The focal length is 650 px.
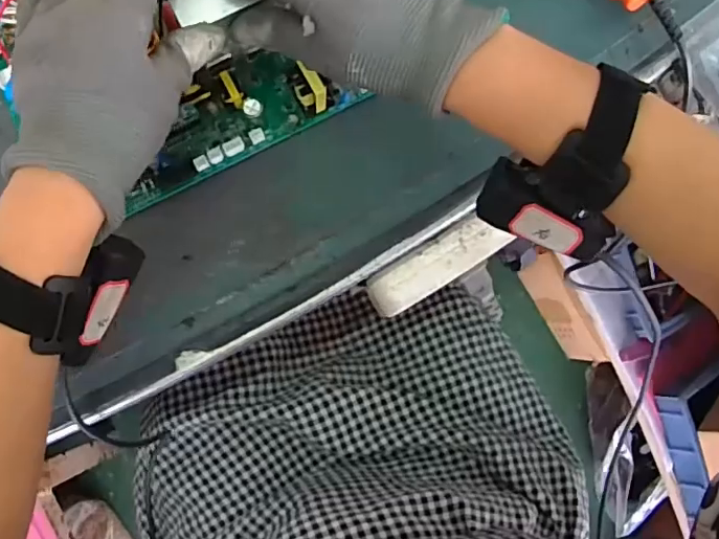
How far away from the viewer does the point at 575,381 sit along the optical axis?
114.6cm

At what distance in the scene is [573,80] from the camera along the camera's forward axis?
27.3cm

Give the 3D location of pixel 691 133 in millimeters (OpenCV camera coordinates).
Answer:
(156, -53, 263)

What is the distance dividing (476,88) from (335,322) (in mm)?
345

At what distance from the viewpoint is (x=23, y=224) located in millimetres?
235

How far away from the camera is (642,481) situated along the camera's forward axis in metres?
1.02

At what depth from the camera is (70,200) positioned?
0.791ft

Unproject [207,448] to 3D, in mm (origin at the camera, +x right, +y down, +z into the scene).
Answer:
(-122, 156, 528)

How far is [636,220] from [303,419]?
34.0 centimetres

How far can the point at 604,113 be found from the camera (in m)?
0.27

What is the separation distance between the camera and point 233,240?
0.37 metres

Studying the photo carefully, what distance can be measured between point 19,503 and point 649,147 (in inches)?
12.43

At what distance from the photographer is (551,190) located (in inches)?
12.28

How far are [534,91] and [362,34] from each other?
0.08m

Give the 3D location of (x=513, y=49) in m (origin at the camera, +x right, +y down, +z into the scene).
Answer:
(0.074, -0.094, 0.275)

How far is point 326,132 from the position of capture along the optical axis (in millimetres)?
368
